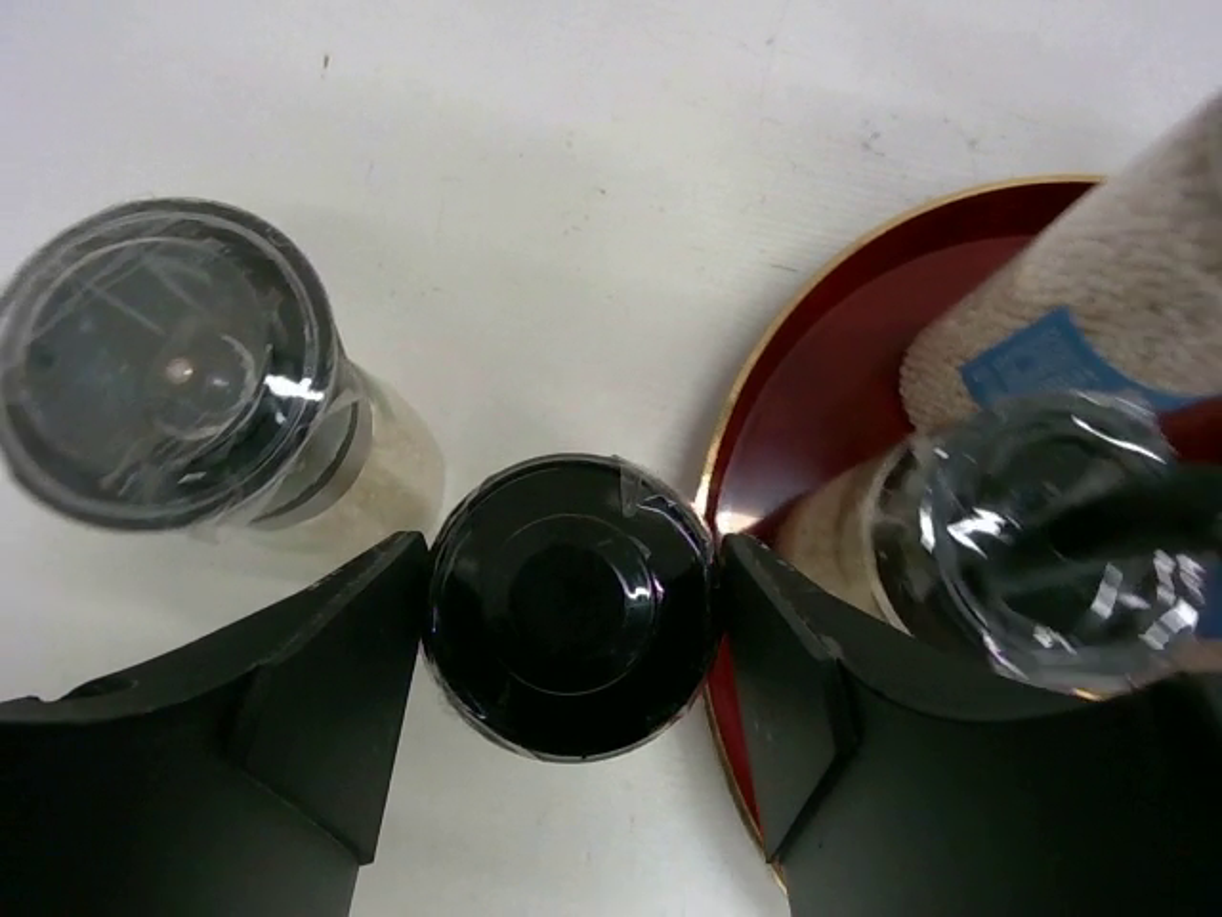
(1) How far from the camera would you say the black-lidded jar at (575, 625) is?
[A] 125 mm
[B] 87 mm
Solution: A
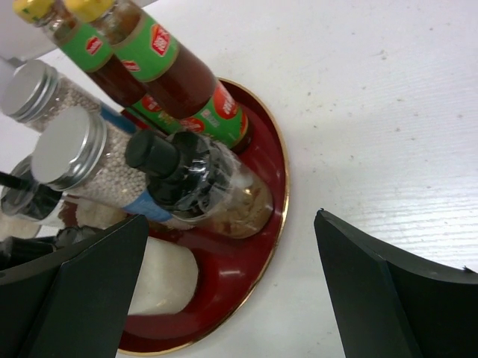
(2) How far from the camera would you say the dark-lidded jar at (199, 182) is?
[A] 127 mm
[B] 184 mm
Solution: B
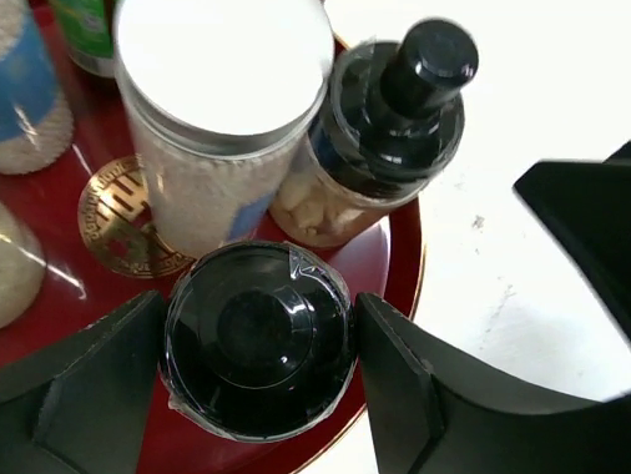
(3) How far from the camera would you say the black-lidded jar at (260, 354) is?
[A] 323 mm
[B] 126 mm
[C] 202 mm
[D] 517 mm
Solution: B
